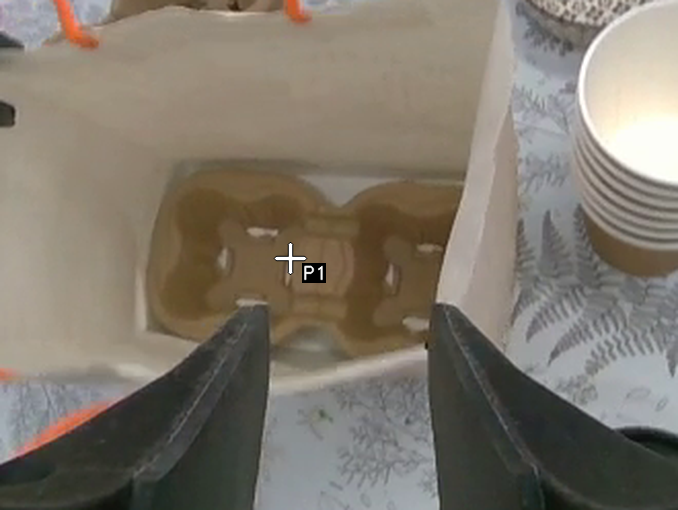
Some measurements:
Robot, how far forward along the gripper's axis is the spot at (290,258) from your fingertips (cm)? 20.7 centimetres
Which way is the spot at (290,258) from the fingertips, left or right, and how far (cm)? Left: 3.7 centimetres
